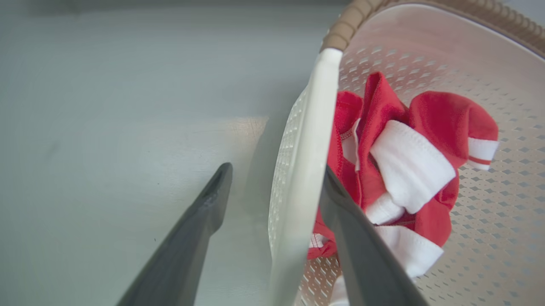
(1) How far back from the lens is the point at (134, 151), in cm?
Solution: 19.6
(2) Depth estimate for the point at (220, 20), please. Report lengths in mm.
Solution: 210
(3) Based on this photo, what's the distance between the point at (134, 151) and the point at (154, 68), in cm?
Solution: 8.2
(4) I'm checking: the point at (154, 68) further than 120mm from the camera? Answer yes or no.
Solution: yes
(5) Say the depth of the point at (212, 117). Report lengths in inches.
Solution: 8.3
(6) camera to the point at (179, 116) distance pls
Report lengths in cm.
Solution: 20.4
